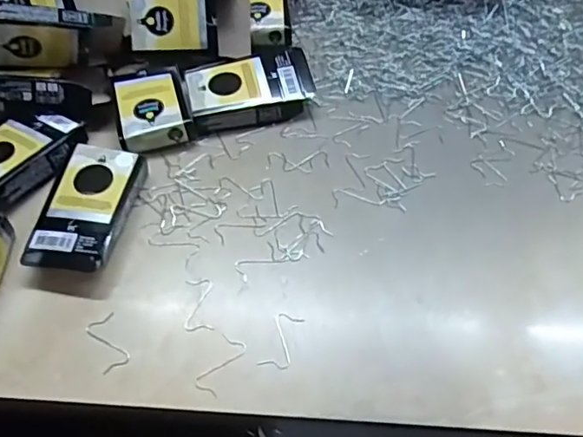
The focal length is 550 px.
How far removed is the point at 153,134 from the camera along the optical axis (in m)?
0.41

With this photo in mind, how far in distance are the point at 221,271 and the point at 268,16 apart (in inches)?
9.61

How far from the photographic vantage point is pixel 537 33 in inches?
19.61

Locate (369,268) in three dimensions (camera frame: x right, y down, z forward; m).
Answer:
(0.051, 0.033, 0.365)

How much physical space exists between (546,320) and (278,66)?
270mm

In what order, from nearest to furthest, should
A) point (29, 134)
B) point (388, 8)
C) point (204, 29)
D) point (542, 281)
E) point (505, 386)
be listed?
point (505, 386) → point (542, 281) → point (29, 134) → point (204, 29) → point (388, 8)

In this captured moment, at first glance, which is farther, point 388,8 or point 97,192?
point 388,8

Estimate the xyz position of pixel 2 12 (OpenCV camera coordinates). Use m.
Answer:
(-0.205, -0.146, 0.391)

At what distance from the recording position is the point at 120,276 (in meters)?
0.36

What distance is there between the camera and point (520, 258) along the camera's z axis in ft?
1.20

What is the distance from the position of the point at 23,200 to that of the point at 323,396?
0.25 metres

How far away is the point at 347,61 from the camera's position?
18.96 inches

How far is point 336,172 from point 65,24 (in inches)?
9.00

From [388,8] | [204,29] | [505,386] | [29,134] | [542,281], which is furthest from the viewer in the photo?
[388,8]

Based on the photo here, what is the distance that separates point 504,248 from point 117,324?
25.7 centimetres

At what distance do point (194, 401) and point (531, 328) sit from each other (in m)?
0.20

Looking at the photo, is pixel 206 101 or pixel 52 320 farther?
pixel 206 101

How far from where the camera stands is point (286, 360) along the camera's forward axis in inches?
12.95

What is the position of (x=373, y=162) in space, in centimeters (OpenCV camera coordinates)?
(6.2, -4.2, 41.8)

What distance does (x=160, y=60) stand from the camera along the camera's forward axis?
47.0 centimetres

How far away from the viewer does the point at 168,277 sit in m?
0.36

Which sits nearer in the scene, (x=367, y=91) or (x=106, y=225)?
(x=106, y=225)
